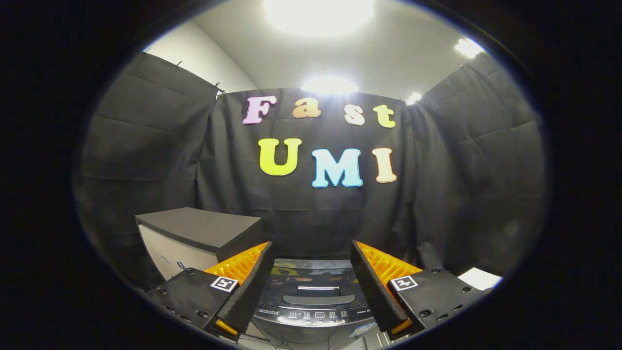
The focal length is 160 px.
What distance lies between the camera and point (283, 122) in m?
1.155

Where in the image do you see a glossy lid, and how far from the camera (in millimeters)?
(311, 279), 457 millimeters

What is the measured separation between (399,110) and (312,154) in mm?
971

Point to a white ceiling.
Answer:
[388,53]

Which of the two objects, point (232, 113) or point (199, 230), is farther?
point (232, 113)

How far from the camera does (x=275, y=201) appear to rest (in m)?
1.070

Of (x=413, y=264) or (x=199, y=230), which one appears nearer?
(x=199, y=230)

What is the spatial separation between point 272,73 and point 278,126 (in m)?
1.895

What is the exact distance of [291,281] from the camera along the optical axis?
441 mm

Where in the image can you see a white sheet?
(481, 278)

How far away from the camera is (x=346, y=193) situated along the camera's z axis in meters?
1.070

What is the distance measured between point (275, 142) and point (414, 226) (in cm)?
122.1

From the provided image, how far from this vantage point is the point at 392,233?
3.457 ft

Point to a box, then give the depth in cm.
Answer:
[194, 238], 26.2 cm

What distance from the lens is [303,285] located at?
0.428m

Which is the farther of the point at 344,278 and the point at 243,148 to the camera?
the point at 243,148

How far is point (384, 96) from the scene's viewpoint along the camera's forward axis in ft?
4.164

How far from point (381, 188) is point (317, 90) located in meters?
1.107

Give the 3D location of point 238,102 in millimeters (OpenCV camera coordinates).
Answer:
(-679, -803, 1120)

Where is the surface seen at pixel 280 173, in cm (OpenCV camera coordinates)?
(-25.0, -6.7, 109.5)

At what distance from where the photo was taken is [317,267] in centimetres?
51.5

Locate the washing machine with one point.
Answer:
(314, 311)
